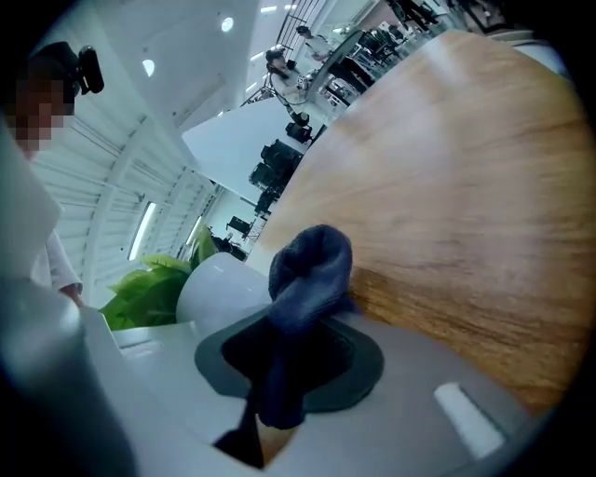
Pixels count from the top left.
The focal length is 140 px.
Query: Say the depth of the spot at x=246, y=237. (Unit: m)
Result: 3.142
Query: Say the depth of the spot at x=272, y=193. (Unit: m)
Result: 1.831
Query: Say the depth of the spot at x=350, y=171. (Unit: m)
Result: 0.228
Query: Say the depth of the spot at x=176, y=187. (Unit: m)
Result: 2.801
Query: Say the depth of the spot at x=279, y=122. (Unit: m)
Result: 4.033
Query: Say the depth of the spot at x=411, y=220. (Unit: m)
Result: 0.097
